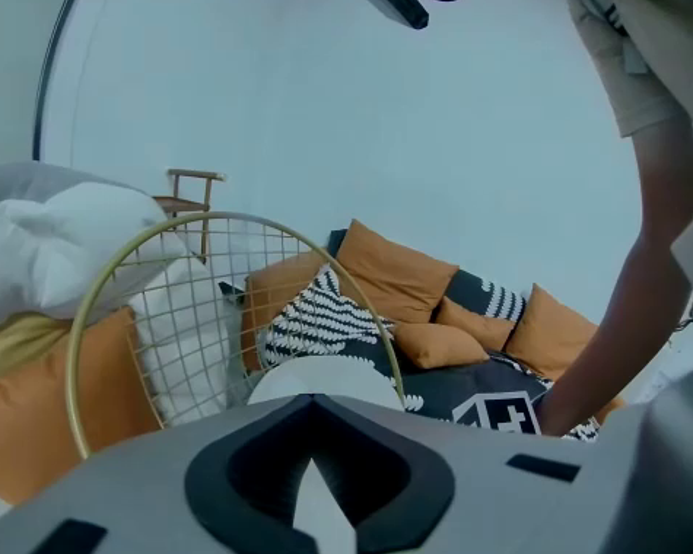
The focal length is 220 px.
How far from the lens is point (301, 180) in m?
1.23

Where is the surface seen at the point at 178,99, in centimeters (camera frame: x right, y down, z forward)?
(-68.3, -78.8, 62.9)

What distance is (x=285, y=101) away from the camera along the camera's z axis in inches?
42.67

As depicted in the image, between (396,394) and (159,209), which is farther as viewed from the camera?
(396,394)

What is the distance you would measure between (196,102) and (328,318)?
3.743ft

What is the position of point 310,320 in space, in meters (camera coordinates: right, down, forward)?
(-0.125, 0.150, 0.746)

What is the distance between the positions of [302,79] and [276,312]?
4.337ft

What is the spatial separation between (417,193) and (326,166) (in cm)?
52.4

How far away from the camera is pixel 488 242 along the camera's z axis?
1.12 m

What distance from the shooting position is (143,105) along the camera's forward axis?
0.50 metres

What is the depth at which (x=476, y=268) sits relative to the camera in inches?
46.48

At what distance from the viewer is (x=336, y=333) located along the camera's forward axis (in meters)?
0.73

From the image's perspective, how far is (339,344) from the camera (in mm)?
696

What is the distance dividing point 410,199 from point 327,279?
2.083 feet

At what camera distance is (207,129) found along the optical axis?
836 mm

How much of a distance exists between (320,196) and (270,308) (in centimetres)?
81.4

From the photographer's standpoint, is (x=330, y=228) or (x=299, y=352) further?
(x=330, y=228)

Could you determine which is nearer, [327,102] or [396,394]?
[396,394]

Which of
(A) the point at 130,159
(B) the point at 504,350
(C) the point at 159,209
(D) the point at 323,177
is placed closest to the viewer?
(C) the point at 159,209

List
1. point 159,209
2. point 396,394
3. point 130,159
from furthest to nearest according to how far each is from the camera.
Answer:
1. point 130,159
2. point 396,394
3. point 159,209

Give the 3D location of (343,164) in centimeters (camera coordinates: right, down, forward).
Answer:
(-0.2, -62.9, 115.7)

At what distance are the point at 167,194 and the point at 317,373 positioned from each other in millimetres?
1009

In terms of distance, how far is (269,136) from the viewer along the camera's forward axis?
3.847 feet
